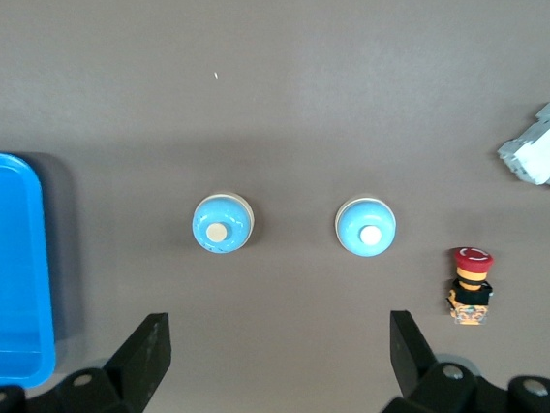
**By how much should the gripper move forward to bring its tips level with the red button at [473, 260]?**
I'd say 0.217m.

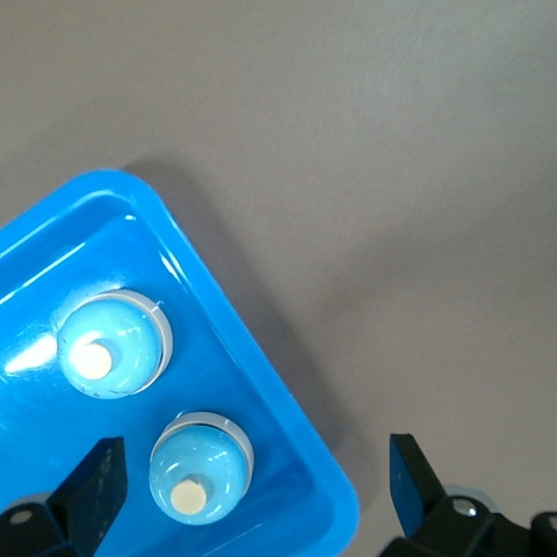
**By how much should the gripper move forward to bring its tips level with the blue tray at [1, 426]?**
I'd say 0.129m.

